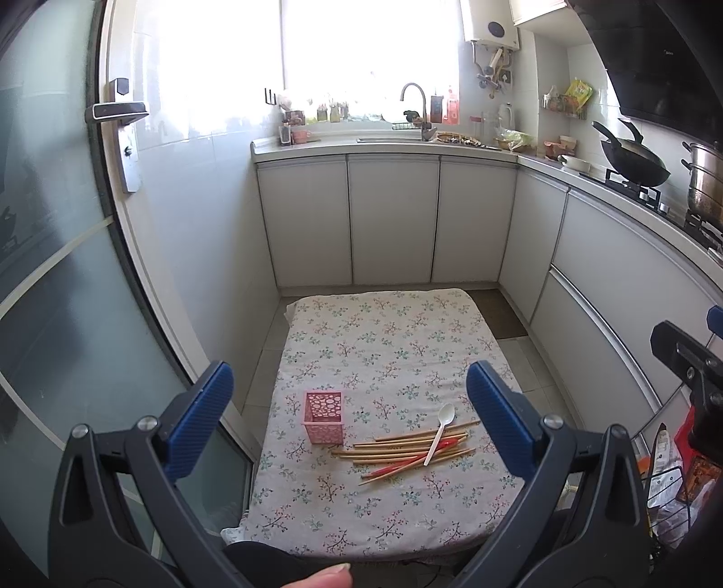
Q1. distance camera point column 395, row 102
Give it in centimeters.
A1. 119.7

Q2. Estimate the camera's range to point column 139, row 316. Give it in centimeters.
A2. 33.1

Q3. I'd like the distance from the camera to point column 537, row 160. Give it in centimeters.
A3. 88.4

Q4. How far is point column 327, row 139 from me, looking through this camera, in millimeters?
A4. 1419

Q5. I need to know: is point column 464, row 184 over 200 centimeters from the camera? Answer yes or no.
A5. No

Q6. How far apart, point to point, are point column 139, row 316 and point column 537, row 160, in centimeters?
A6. 136.0

